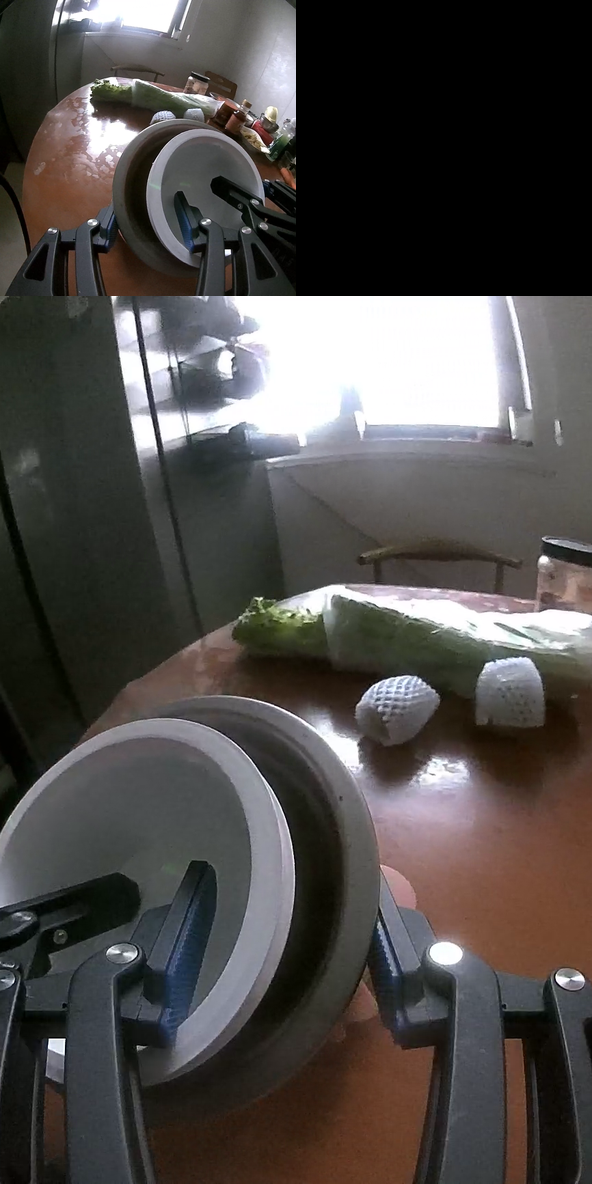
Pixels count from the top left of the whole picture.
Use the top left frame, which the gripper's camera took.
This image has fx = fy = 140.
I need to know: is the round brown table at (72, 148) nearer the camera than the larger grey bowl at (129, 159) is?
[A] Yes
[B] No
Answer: [B]
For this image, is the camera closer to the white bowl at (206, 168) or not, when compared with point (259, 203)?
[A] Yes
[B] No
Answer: [B]
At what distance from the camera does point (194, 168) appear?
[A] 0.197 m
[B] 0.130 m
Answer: [B]
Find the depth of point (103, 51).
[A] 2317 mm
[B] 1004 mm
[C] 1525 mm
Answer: [B]
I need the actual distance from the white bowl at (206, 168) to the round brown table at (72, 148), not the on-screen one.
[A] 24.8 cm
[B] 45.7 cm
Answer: [A]
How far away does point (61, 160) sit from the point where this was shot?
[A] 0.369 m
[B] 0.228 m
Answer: [B]
